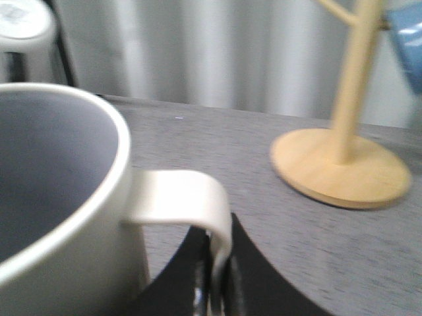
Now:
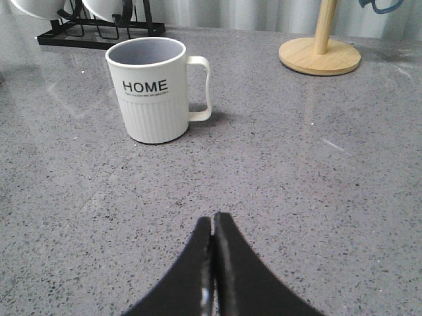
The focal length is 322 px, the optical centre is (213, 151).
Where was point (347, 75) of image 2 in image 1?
[396, 209]
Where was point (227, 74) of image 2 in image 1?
hidden
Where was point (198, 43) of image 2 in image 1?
[149, 128]
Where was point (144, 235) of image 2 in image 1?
out of view
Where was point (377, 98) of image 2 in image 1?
out of view
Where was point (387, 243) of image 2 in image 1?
out of view
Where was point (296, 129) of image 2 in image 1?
out of view
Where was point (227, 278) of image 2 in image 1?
on the gripper
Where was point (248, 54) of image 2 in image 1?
[224, 154]
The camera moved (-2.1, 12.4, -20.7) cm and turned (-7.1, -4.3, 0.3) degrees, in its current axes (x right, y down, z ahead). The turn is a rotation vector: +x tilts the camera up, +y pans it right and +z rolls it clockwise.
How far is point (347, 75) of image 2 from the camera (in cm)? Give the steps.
Same point in image 1: (396, 209)
Lens distortion: small
Corrected for the turn = (396, 209) rotated by (7.1, 4.3, -0.3) degrees = (427, 169)
Parallax in y = 169 - 75 = 94 px
Pixels from centre = 169 - 151 = 18 px
Depth = (focal length * move down - pixels from centre * move ahead) / parallax = (322 * 12.4 - 18 * (-20.7)) / 94 = (3992.8 - (-372.6)) / 94 = 4365.4 / 94 = 46.4 cm
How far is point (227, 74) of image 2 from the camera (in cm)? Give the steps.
Same point in image 1: hidden, so can't triangulate
Depth ≈ 49.6 cm
